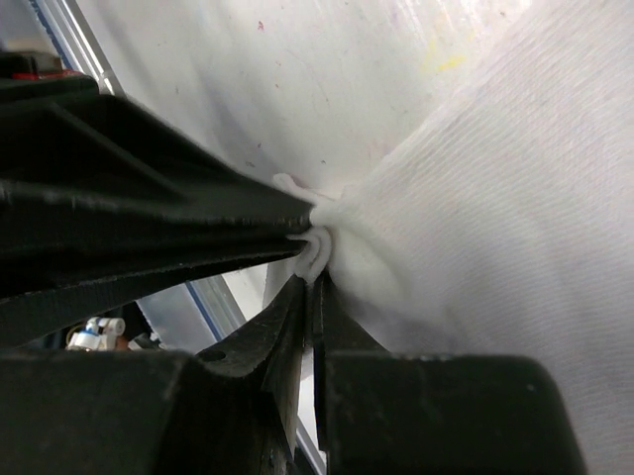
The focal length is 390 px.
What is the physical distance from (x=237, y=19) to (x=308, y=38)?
3.4cm

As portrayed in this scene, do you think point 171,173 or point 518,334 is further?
point 171,173

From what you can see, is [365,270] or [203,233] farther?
[365,270]

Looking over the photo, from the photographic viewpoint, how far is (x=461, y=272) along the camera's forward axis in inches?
3.89

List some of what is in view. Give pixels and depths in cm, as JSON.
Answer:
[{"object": "socks", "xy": [495, 198], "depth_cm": 8.4}]

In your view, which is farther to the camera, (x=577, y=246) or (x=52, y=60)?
(x=52, y=60)

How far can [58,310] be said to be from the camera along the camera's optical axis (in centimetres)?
9.7

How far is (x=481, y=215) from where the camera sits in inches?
3.46

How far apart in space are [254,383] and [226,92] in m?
0.130

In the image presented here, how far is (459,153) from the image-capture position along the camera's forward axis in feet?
0.279

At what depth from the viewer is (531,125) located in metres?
0.072

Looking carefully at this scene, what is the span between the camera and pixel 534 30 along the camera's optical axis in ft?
0.211

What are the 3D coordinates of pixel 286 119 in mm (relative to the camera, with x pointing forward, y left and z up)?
(126, 12, 38)

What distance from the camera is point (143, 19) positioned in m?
0.173

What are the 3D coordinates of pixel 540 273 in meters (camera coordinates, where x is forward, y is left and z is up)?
(0.084, -0.047, -0.008)

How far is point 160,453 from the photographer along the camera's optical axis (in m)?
0.029

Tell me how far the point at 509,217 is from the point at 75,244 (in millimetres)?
99

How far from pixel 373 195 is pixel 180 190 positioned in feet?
0.183
